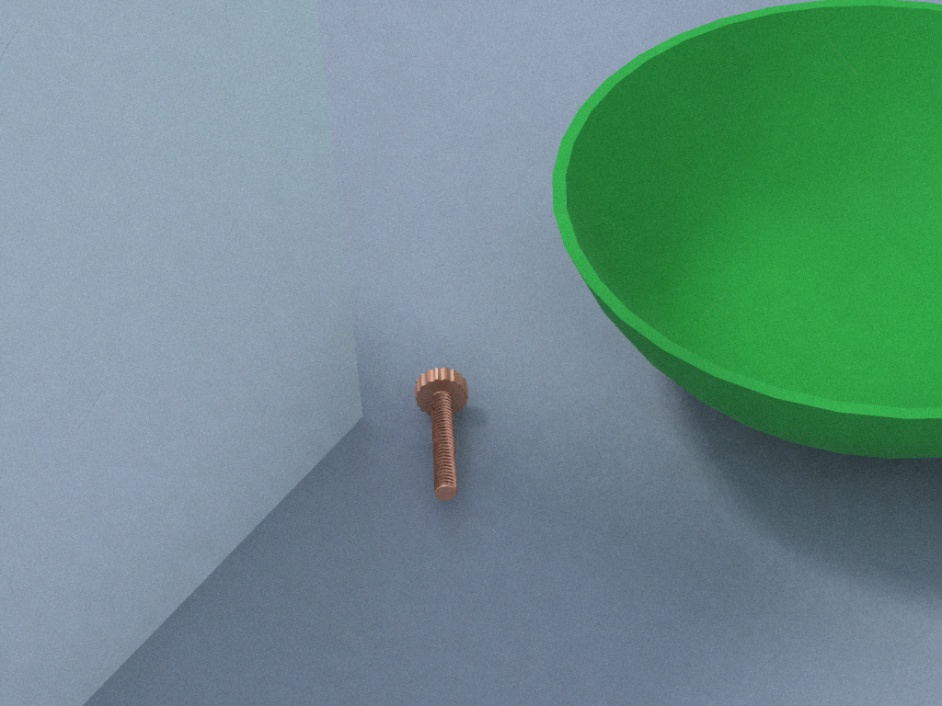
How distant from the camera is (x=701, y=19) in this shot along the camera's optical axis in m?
0.578

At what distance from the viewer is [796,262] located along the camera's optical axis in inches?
19.36

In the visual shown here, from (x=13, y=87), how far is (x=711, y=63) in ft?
0.713

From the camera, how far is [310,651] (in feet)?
1.361

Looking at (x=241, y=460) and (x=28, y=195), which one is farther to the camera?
(x=241, y=460)

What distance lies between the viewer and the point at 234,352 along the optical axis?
40.9 centimetres

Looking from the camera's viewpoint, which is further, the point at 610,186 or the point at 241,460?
the point at 610,186

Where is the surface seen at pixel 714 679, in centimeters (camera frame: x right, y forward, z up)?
(4.8, 40.5, -6.5)

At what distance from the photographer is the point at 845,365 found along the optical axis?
1.524ft

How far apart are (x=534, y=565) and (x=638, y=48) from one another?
0.193 meters

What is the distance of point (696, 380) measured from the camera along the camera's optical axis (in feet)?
1.354

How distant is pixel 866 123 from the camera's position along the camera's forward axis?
1.657 ft

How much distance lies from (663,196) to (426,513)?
0.337 feet

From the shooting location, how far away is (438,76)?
22.16 inches

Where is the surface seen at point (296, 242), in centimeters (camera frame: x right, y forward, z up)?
(-3.5, 41.4, 2.3)

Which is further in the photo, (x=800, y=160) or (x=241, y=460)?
(x=800, y=160)

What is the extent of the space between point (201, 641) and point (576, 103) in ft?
0.661
